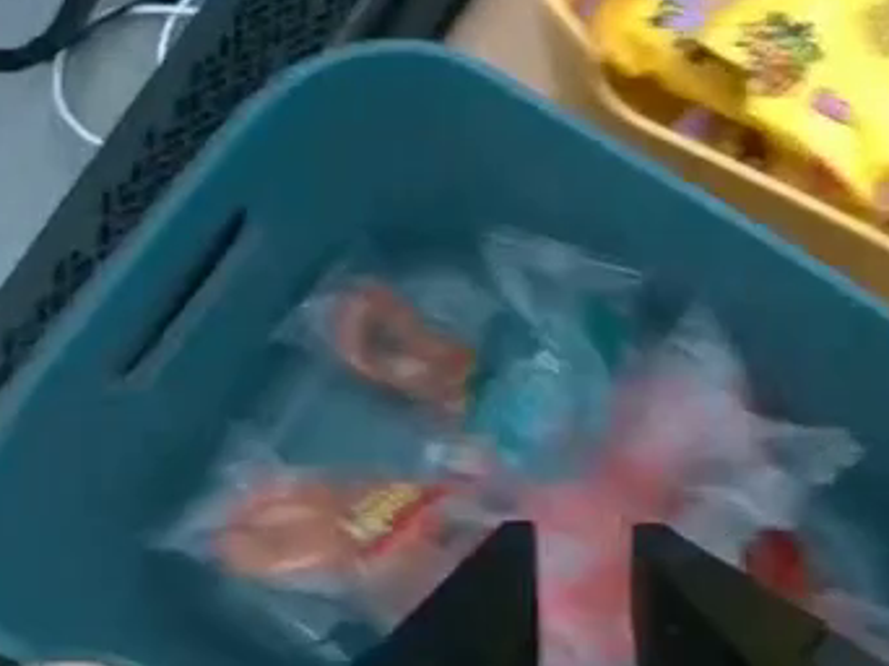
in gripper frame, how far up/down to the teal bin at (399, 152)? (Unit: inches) up by 1.8
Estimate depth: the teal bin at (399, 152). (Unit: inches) 7.5
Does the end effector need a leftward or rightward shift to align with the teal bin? left
